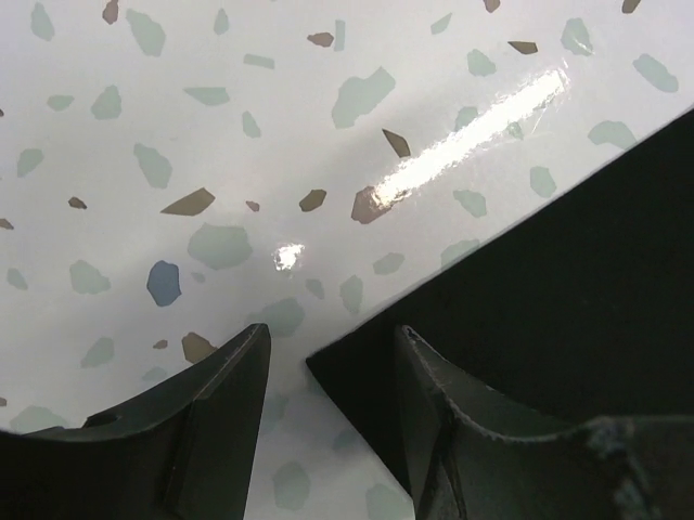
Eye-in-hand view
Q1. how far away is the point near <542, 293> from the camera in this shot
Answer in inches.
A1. approx. 6.1 in

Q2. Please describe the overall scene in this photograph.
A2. The photograph shows a glossy, pale surface with a terrazzo-like pattern of green, brown and blue flecks, on which bright light is reflected. A flat black area with a straight-edged corner occupies the right side. Two dark gripper fingers extend into view from the bottom.

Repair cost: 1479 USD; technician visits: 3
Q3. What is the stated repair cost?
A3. 1479 USD

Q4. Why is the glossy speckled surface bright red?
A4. The glossy speckled surface is not red; its background is white or pale grey.

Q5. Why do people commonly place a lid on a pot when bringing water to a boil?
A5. A lid retains heat and steam, which helps the water boil more quickly.

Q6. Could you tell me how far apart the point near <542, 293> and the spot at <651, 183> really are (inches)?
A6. approx. 2.3 in

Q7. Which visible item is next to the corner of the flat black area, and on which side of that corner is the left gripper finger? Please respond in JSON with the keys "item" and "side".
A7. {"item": "gripper finger", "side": "left"}

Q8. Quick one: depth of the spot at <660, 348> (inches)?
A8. approx. 6.3 in

